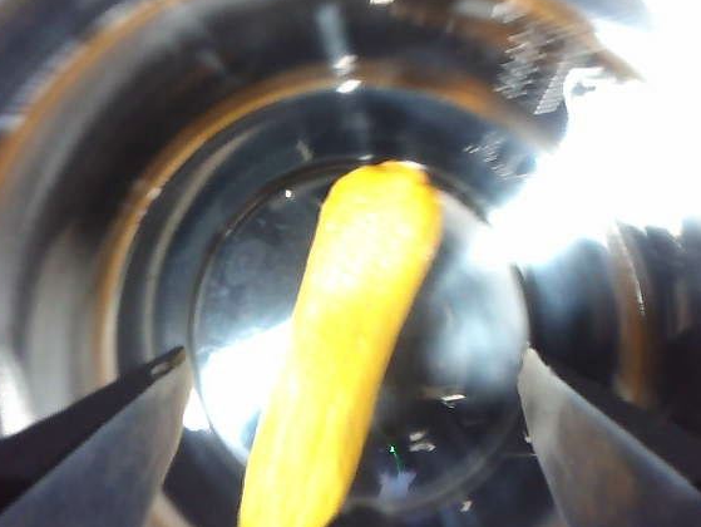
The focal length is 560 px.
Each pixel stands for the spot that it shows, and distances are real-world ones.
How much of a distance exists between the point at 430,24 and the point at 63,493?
6.40 inches

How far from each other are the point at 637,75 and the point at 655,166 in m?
0.026

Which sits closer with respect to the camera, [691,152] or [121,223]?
[691,152]

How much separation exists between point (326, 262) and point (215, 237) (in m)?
0.084

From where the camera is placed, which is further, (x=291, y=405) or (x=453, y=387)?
(x=453, y=387)

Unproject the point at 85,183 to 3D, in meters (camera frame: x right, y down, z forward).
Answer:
(-0.090, -0.027, 0.193)

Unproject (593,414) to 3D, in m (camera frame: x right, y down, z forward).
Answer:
(0.043, 0.027, 0.100)

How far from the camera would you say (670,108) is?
15.1cm

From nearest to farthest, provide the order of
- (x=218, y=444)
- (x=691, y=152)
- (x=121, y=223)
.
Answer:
1. (x=691, y=152)
2. (x=121, y=223)
3. (x=218, y=444)

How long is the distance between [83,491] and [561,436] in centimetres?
8.5

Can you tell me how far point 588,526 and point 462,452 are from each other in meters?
0.118

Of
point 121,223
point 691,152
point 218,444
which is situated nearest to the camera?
point 691,152

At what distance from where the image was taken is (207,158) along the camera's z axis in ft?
0.717

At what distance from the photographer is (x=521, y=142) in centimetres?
20.9

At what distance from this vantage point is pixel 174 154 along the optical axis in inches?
8.32

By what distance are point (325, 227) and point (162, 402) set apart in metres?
0.078

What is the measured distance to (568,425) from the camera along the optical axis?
0.108 m

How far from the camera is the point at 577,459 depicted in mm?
106

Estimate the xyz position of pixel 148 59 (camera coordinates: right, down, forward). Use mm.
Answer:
(-65, -66, 183)

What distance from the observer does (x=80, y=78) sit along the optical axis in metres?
0.178

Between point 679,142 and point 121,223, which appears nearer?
point 679,142

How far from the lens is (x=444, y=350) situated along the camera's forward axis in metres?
0.229

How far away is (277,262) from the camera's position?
23.8 centimetres
